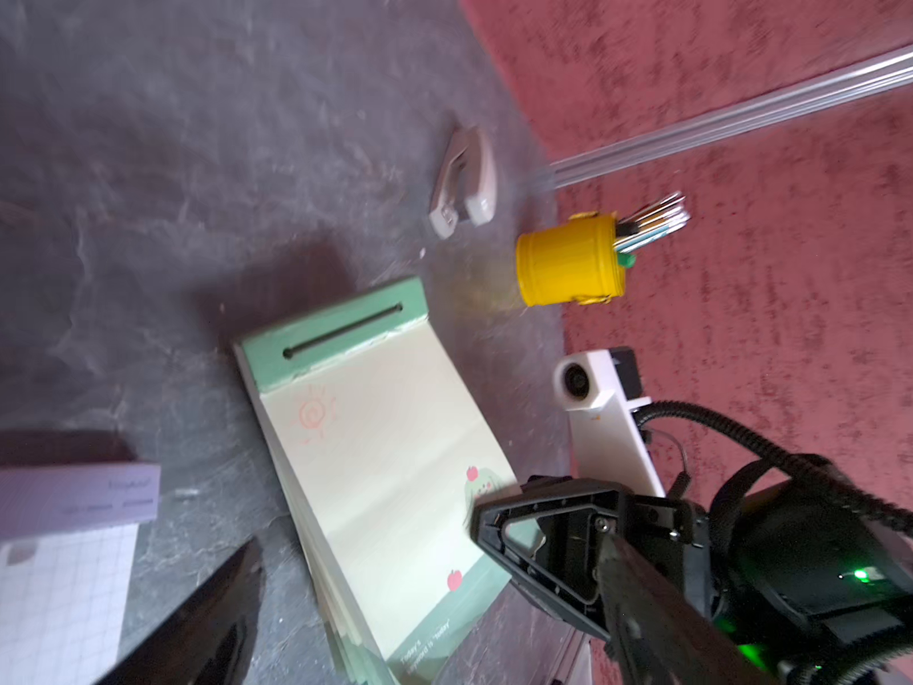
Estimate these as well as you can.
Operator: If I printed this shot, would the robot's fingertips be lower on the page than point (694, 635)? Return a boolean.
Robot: False.
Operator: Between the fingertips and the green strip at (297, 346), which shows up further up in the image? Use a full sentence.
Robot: The green strip at (297, 346) is further up in the image.
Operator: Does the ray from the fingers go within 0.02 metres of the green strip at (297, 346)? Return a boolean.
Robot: False
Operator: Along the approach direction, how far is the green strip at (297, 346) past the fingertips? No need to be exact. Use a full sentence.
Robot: Ignoring sideways offset, the green strip at (297, 346) is ahead of the fingertips along the gripper's pointing direction by 7 centimetres.
